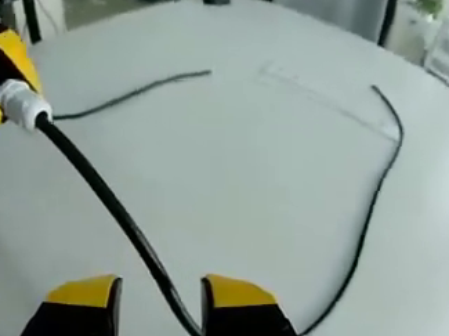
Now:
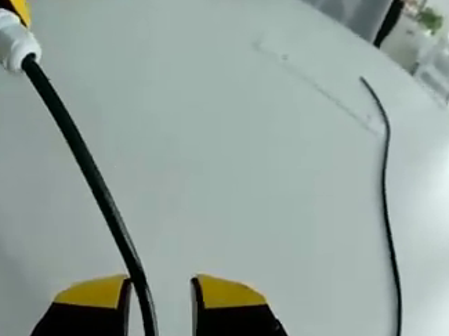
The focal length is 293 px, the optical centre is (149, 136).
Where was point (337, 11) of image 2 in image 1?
[338, 16]
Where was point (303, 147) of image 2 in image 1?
[314, 163]
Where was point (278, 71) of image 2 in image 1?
[283, 91]
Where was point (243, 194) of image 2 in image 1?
[258, 218]
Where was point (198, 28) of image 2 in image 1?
[201, 60]
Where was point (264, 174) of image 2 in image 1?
[277, 197]
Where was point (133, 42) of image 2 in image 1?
[140, 83]
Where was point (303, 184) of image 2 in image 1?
[317, 200]
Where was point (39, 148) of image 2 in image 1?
[60, 197]
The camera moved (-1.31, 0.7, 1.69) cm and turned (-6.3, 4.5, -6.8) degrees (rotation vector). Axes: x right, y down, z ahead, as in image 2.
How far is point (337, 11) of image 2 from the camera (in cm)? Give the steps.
Match in image 1: (338, 16)
Lens distortion: too large to triangulate
Depth: about 84.6 cm
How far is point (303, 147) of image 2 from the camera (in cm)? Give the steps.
Match in image 1: (314, 163)
Lens distortion: too large to triangulate
Depth: about 34.0 cm
